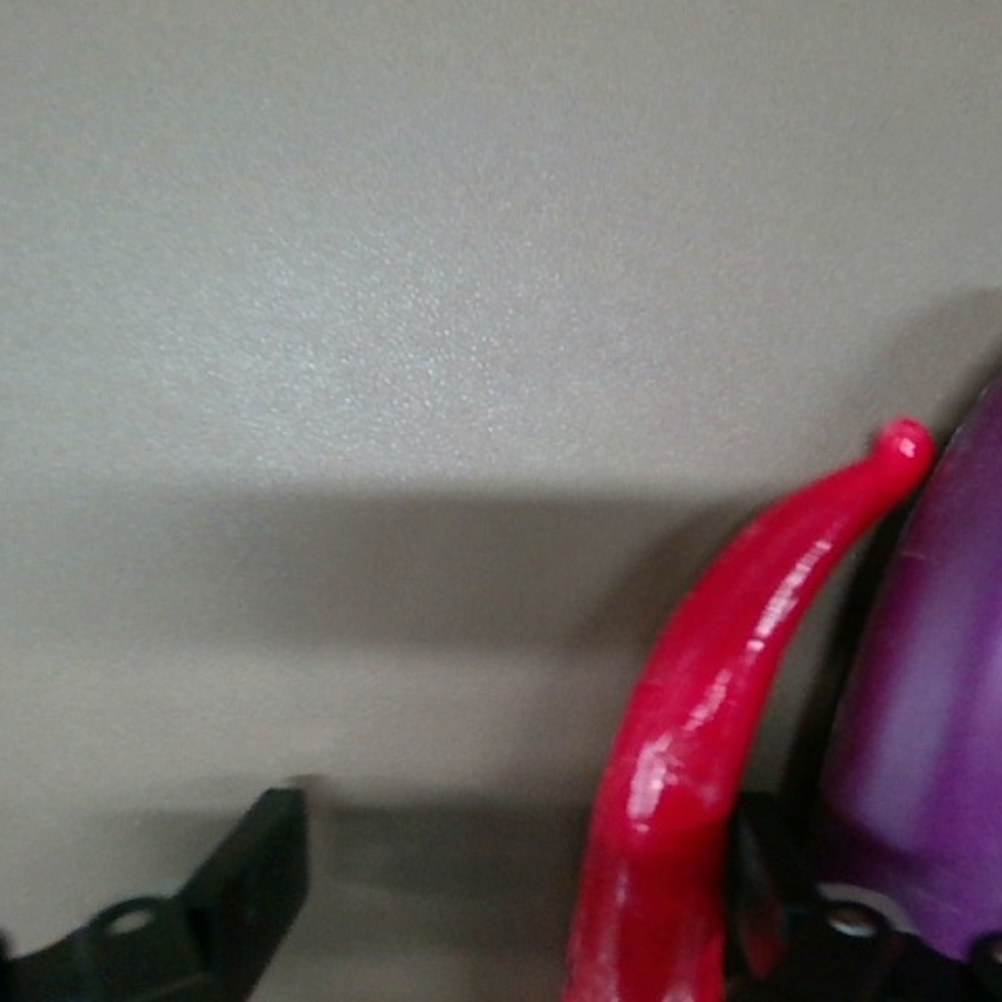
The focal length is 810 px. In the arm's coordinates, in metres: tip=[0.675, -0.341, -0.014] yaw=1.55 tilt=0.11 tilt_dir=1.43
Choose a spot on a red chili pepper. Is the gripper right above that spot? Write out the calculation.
Red chili pepper: pixel (650, 919)
Spot straight below the gripper: (519, 815)
Gap right in the picture ≈ 0.019 m
Gap up in the picture ≈ -0.003 m
Picture right, in the arm's axes = (cos(yaw), sin(yaw)) = (cos(1.55), sin(1.55)) = (0.021, 1.000)
Picture up, in the arm's axes = (-sin(yaw), cos(yaw)) = (-1.000, 0.021)
Move = gap right × picture right + gap up × picture up = 0.019 × (0.021, 1.000) + (-0.003) × (-1.000, 0.021) = (0.003, 0.019) m
Goal = tip + move = (0.675, -0.341) + (0.003, 0.019) = (0.678, -0.322) m
Length of the move = √(0.003² + 0.019²) = 0.019 m
Lined up (within 0.02 m)? 0.019 < 0.02, so yes
